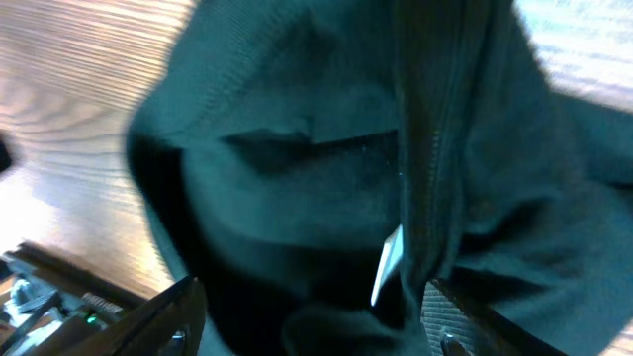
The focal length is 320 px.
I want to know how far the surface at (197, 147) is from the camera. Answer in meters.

0.126

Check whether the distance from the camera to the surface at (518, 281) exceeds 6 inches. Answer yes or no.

no

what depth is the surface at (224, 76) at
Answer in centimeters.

10.8

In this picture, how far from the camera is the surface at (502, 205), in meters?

0.101

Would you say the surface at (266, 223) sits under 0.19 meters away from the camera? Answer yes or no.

yes

